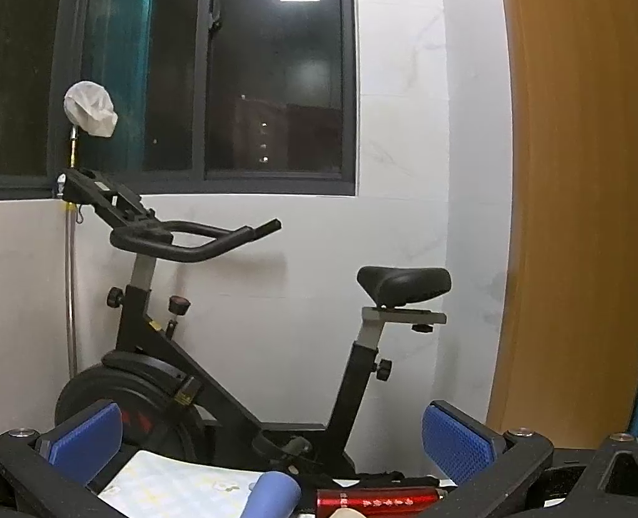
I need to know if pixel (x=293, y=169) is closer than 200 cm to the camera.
yes
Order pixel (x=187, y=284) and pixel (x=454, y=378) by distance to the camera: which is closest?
I'd say pixel (x=454, y=378).
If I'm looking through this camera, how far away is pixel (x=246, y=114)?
Roughly 138 cm from the viewpoint.
